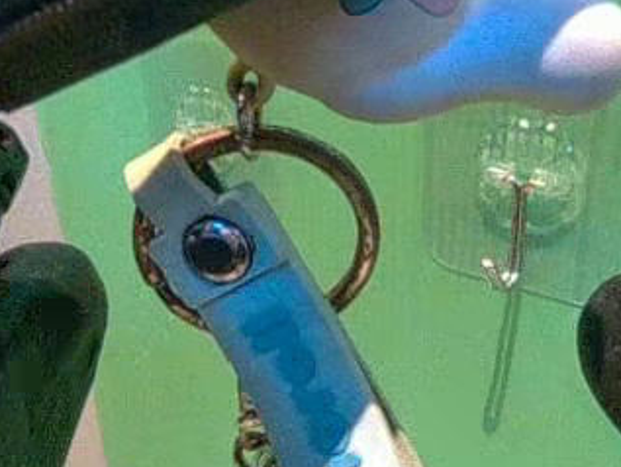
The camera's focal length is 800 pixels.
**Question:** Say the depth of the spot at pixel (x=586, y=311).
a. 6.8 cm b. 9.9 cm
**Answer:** b. 9.9 cm

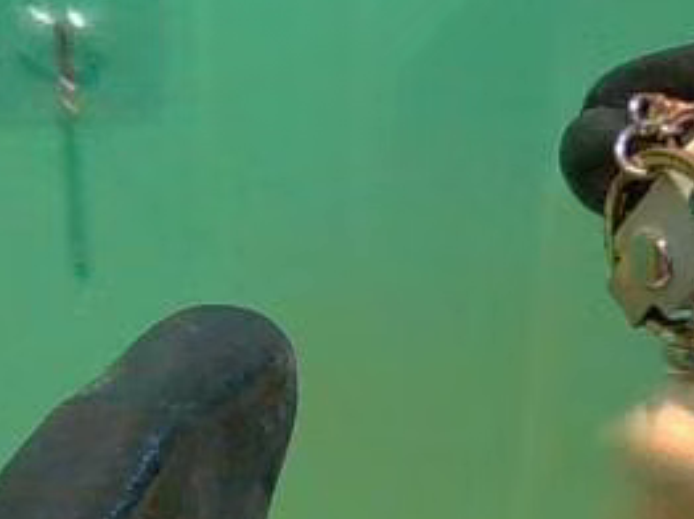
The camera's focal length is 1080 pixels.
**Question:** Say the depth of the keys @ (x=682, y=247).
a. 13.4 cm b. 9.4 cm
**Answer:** a. 13.4 cm

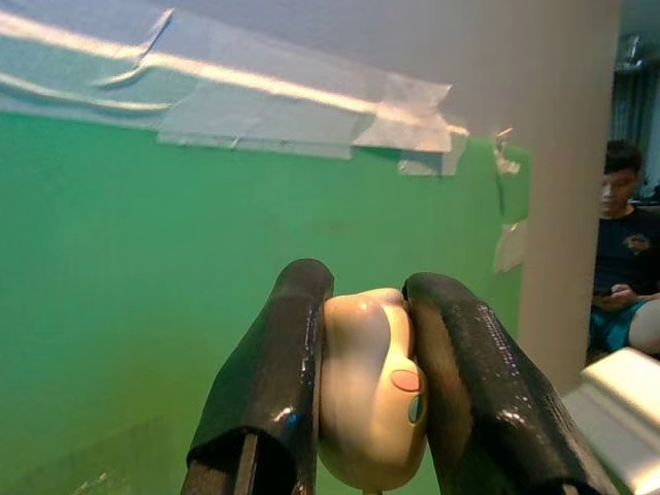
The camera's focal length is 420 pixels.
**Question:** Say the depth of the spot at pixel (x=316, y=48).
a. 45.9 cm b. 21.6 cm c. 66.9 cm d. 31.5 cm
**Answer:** b. 21.6 cm

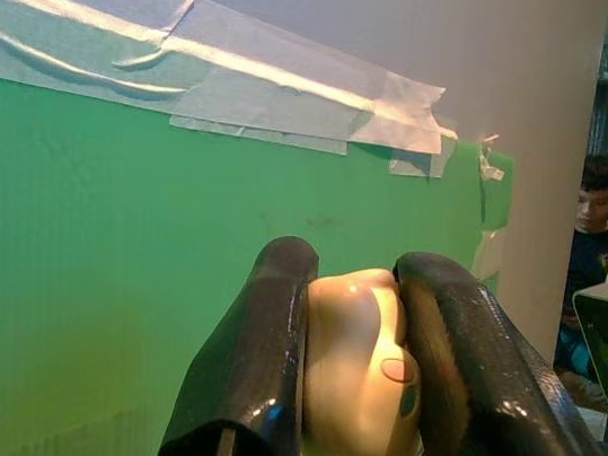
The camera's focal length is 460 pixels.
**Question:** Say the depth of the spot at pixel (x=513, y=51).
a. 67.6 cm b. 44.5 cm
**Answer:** b. 44.5 cm

